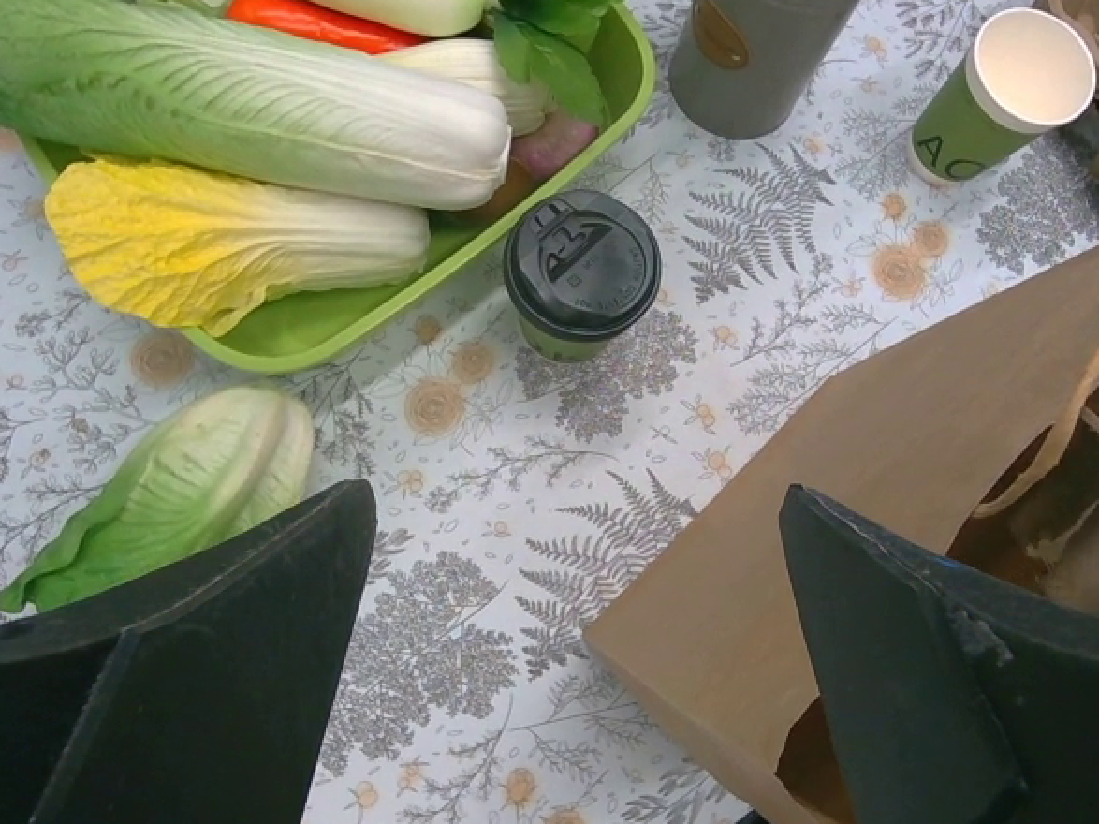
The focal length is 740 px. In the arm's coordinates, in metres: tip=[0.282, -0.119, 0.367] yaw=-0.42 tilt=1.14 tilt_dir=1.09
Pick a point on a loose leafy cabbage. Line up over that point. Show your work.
Loose leafy cabbage: at (176, 491)
Spot straight below the gripper: (510, 573)
Offset right in the image: about -0.179 m
Offset up in the image: about 0.036 m
Image right, in the arm's axes = (cos(yaw), sin(yaw)) = (cos(-0.42), sin(-0.42)) = (0.913, -0.408)
Image up, in the arm's axes = (-sin(yaw), cos(yaw)) = (0.408, 0.913)
Move = offset right * image right + offset up * image up = -0.179 * (0.913, -0.408) + 0.036 * (0.408, 0.913) = (-0.149, 0.106) m
New position = tip + move = (0.282, -0.119) + (-0.149, 0.106) = (0.133, -0.013) m
Length of the move = sqrt((-0.149)^2 + 0.106^2) = 0.183 m
Lined up already (within 0.02 m)? 0.183 >= 0.02, so no
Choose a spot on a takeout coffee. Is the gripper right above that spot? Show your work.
Takeout coffee: at (581, 266)
Spot straight below the gripper: (510, 573)
Offset right in the image: about 0.029 m
Offset up in the image: about 0.162 m
Image right, in the arm's axes = (cos(yaw), sin(yaw)) = (cos(-0.42), sin(-0.42)) = (0.913, -0.408)
Image up, in the arm's axes = (-sin(yaw), cos(yaw)) = (0.408, 0.913)
Move = offset right * image right + offset up * image up = 0.029 * (0.913, -0.408) + 0.162 * (0.408, 0.913) = (0.093, 0.136) m
New position = tip + move = (0.282, -0.119) + (0.093, 0.136) = (0.375, 0.017) m
Length of the move = sqrt(0.093^2 + 0.136^2) = 0.165 m
Lined up (within 0.02 m)? 0.165 >= 0.02, so no
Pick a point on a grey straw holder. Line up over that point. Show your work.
Grey straw holder: at (757, 30)
Spot straight below the gripper: (510, 573)
Offset right in the image: about 0.142 m
Offset up in the image: about 0.335 m
Image right, in the arm's axes = (cos(yaw), sin(yaw)) = (cos(-0.42), sin(-0.42)) = (0.913, -0.408)
Image up, in the arm's axes = (-sin(yaw), cos(yaw)) = (0.408, 0.913)
Move = offset right * image right + offset up * image up = 0.142 * (0.913, -0.408) + 0.335 * (0.408, 0.913) = (0.266, 0.248) m
New position = tip + move = (0.282, -0.119) + (0.266, 0.248) = (0.548, 0.129) m
Length of the move = sqrt(0.266^2 + 0.248^2) = 0.364 m
Lined up already (within 0.02 m)? 0.364 >= 0.02, so no
